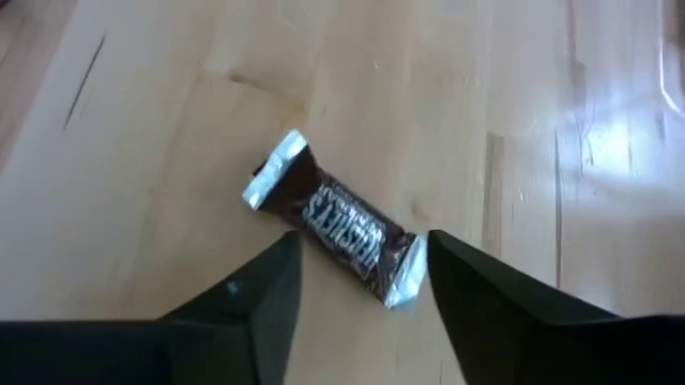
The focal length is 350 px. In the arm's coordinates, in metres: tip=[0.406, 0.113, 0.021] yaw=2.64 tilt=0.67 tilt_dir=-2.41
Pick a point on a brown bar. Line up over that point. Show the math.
Brown bar: pixel (335, 228)
Where the gripper would land: (356, 254)
Gap right in the image ≈ -0.008 m
Gap up in the image ≈ 0.010 m
Image right, in the arm's axes = (cos(yaw), sin(yaw)) = (cos(2.64), sin(2.64)) = (-0.877, 0.481)
Image up, in the arm's axes = (-sin(yaw), cos(yaw)) = (-0.481, -0.877)
Move = gap right × image right + gap up × image up = -0.008 × (-0.877, 0.481) + 0.010 × (-0.481, -0.877) = (0.002, -0.013) m
Goal = tip + move = (0.406, 0.113) + (0.002, -0.013) = (0.408, 0.100) m
Length of the move = √(0.002² + (-0.013)²) = 0.013 m
Lined up before the move (within 0.02 m)? 0.013 < 0.02, so yes
